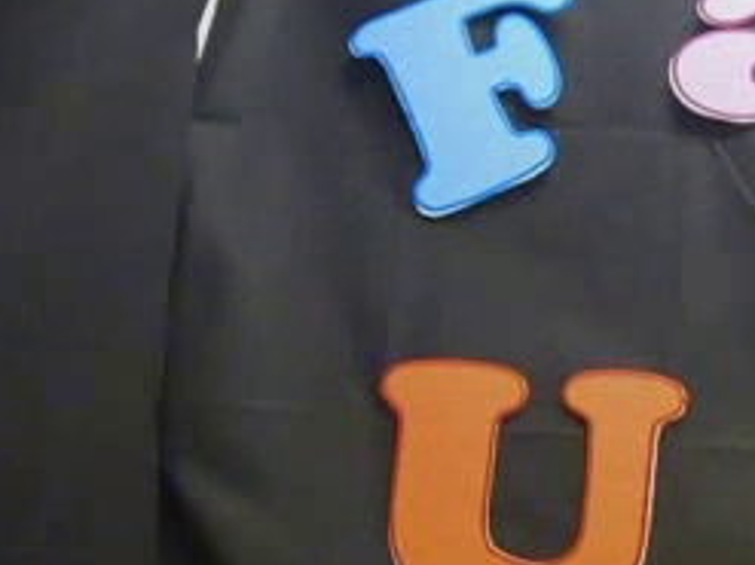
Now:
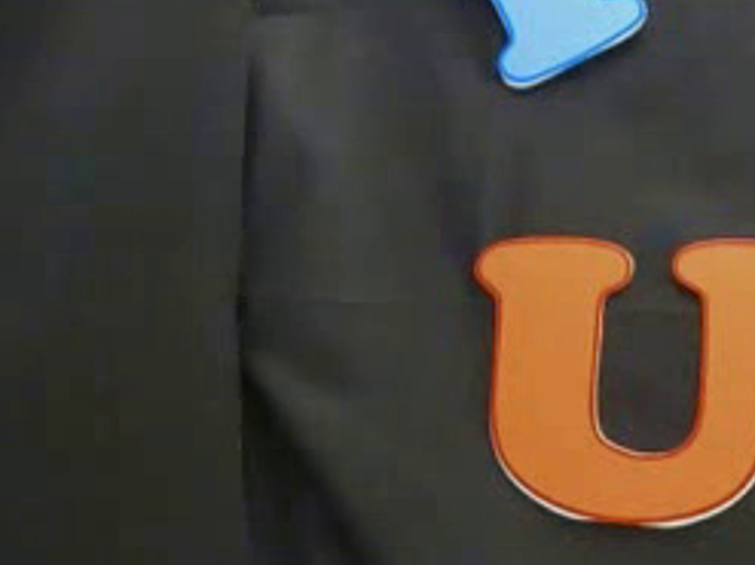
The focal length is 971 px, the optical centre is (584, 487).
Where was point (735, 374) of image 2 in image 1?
[615, 492]
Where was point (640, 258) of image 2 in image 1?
[534, 383]
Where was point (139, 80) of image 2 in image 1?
[82, 179]
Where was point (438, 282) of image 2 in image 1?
[346, 395]
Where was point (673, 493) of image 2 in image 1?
out of view
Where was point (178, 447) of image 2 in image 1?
[95, 535]
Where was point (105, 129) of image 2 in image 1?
[48, 224]
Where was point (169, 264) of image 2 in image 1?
[97, 359]
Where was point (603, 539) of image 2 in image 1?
out of view
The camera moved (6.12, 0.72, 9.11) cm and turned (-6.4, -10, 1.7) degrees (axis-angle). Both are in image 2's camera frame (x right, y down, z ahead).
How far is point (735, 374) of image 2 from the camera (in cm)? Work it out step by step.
Match in image 1: (615, 492)
Lens distortion: too large to triangulate
Depth by eye ≈ 83.4 cm
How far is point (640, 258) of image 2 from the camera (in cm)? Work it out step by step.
Match in image 1: (534, 383)
Lens distortion: too large to triangulate
Depth by eye ≈ 85.7 cm
